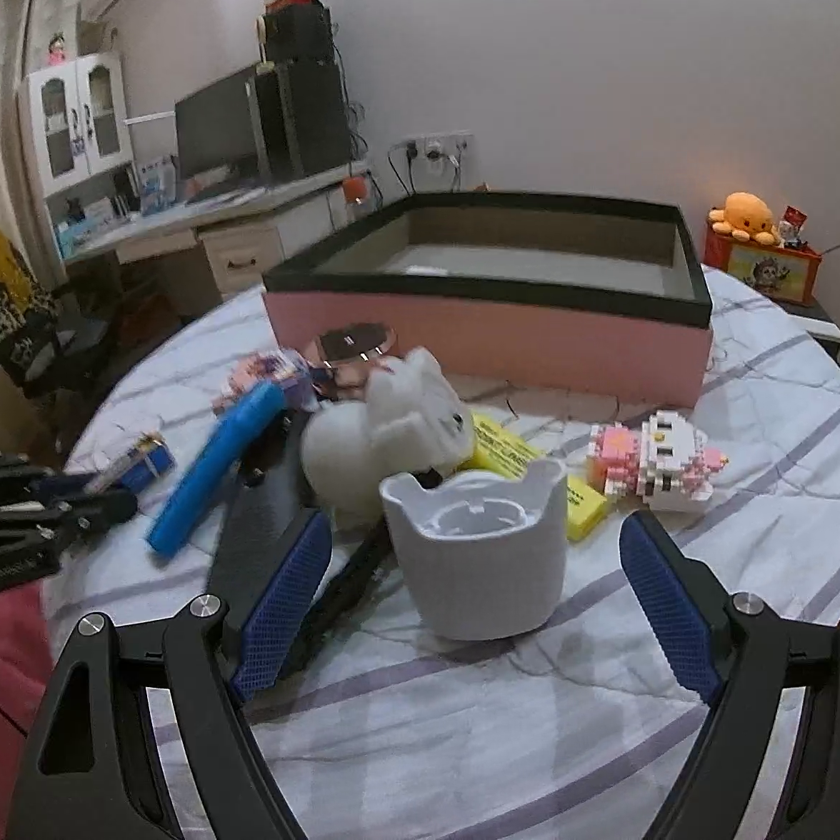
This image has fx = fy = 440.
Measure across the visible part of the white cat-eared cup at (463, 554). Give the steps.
Actual span ~ 4.9 cm
Edge pixels: (398, 561), (567, 544)
Apparent span = sqrt((567 - 398)**2 + (561 - 544)**2) = 170 px
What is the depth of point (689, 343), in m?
0.20
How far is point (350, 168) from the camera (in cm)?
123.0
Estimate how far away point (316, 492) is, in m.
0.17
